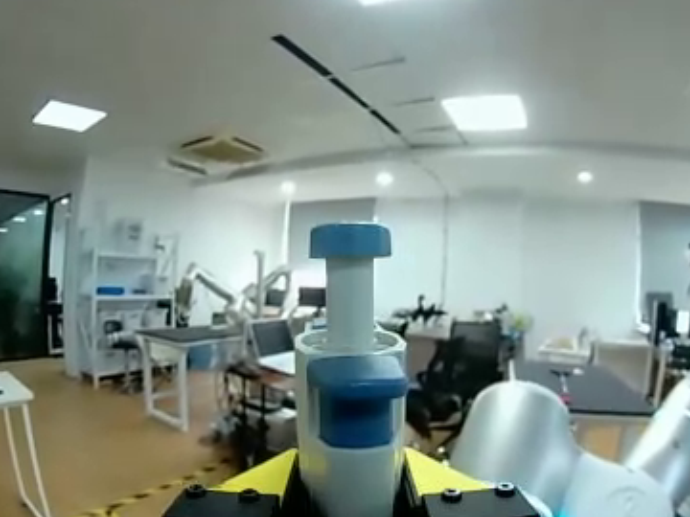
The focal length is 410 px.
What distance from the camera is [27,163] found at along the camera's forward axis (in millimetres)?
4066

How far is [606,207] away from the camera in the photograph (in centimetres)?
437.9

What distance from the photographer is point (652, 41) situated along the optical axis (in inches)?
58.94

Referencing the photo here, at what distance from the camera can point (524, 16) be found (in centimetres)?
168.7

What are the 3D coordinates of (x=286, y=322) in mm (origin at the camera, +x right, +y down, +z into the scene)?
(-370, 404, 2536)

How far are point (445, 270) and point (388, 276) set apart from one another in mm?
836

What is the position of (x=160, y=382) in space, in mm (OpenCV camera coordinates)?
(-2023, 1306, 3962)

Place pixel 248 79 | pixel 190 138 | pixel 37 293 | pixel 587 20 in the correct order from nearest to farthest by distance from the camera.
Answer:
pixel 587 20, pixel 248 79, pixel 190 138, pixel 37 293

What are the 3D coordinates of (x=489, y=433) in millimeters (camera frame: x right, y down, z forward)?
(118, 140, 294)

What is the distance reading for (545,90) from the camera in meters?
2.430

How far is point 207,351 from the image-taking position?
4.977 m

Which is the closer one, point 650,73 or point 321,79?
point 650,73

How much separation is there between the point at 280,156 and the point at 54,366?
392.0 centimetres

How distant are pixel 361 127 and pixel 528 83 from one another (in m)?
1.584

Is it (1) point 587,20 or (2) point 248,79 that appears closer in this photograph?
(1) point 587,20

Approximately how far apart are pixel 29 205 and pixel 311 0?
5.126 m

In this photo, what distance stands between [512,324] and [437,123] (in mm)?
2107

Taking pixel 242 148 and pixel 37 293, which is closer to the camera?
pixel 242 148

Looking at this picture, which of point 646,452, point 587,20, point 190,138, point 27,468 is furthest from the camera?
point 190,138

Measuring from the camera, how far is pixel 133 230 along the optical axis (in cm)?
442.5

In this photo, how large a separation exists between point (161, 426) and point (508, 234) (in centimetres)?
446.8

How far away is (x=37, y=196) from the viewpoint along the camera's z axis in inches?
181.32

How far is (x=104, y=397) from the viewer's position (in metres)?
3.339
